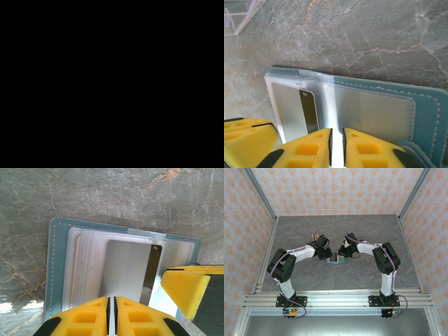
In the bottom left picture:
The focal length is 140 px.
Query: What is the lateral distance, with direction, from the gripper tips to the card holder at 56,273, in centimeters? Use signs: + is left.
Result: +3.9
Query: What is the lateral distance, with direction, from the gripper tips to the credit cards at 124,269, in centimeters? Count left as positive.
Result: -1.0
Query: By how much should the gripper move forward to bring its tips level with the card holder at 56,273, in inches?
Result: 0.4
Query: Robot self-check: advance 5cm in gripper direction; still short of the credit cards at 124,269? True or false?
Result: False
